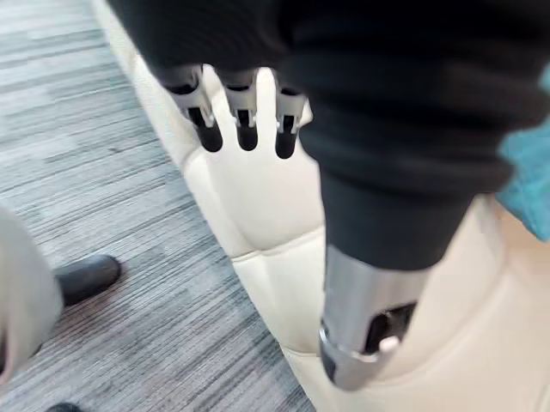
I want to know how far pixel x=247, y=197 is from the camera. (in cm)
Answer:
About 31.5 cm.
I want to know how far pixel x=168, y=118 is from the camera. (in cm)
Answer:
About 40.9 cm.
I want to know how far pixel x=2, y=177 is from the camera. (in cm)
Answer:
About 46.7 cm.
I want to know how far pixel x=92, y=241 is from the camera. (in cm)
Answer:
About 50.2 cm.
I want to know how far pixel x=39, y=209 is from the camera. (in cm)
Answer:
About 48.0 cm.
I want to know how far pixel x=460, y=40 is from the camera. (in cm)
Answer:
About 3.2 cm.
